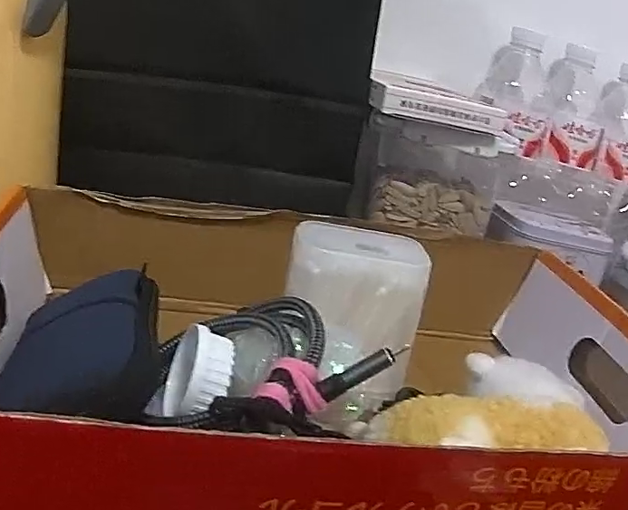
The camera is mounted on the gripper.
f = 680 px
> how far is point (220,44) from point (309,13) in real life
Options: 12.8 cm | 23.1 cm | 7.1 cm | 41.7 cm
7.1 cm
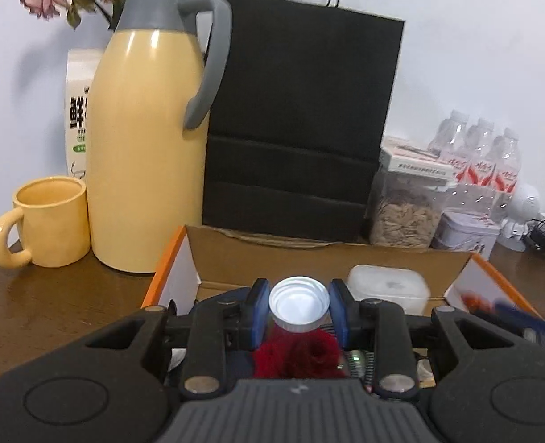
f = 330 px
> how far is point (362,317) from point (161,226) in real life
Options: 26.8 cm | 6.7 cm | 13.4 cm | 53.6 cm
26.8 cm
